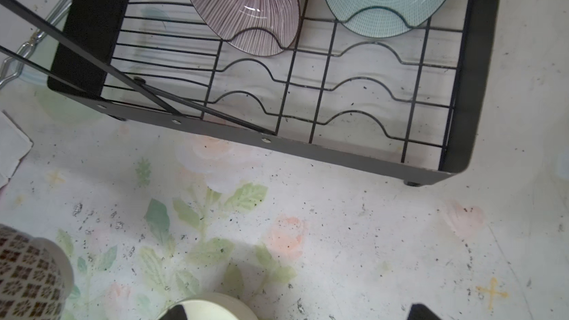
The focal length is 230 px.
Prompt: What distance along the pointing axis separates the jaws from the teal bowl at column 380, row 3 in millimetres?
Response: 219 mm.

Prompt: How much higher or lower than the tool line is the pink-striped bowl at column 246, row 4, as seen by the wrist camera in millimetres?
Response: Up 143 mm.

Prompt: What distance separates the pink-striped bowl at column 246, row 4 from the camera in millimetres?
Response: 248 mm.

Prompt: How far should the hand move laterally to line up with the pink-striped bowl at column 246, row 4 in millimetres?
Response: Left 52 mm.

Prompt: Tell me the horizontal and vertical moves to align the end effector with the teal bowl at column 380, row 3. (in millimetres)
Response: Right 86 mm and up 140 mm.

